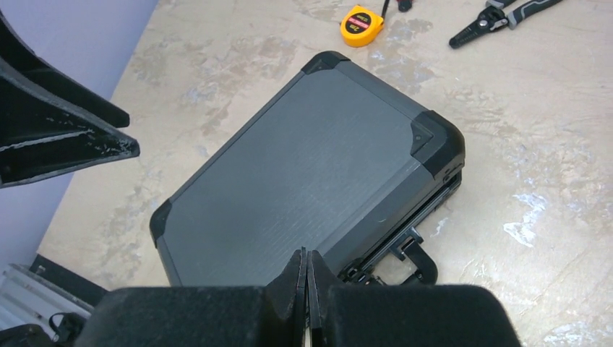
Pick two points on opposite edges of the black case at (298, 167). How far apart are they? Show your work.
Actual size ~ 29.5 cm
Endpoints: (199, 169), (462, 166)
Size in pixels = sqrt((462 - 199)**2 + (169 - 166)**2) = 263 px
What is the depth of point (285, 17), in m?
0.56
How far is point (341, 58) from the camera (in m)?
0.37
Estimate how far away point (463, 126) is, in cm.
39.8
